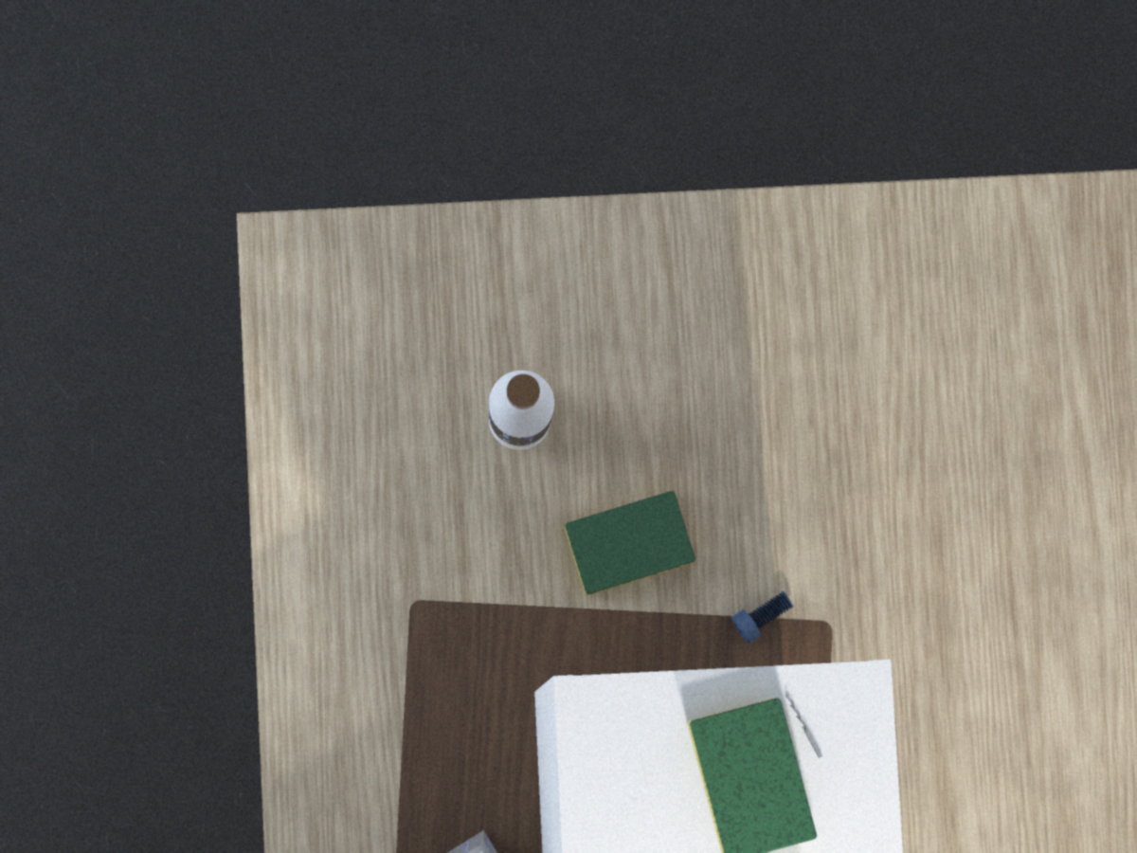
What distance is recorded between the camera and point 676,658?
9.039 ft

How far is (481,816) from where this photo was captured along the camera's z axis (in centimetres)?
273.3

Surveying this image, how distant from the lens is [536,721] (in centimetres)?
272.2

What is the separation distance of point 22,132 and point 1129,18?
1.47 meters

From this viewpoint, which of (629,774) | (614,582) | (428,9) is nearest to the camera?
(629,774)

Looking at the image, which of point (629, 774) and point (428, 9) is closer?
point (629, 774)

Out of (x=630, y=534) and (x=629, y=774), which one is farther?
(x=630, y=534)

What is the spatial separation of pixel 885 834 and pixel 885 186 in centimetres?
94.1

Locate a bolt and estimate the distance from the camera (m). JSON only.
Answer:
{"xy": [760, 616], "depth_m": 2.737}

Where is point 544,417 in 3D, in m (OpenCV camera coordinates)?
(-0.022, -0.008, 2.625)

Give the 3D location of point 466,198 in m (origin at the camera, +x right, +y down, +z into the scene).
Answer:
(-0.133, -0.298, 3.749)

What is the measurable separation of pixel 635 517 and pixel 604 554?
0.153ft

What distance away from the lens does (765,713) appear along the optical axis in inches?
79.28

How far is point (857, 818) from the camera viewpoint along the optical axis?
2.04 metres

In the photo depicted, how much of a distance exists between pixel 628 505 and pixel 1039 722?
0.45m

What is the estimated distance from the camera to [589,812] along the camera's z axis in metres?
2.03

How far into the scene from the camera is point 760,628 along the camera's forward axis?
2.74 meters

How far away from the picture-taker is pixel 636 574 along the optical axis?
2.73 meters
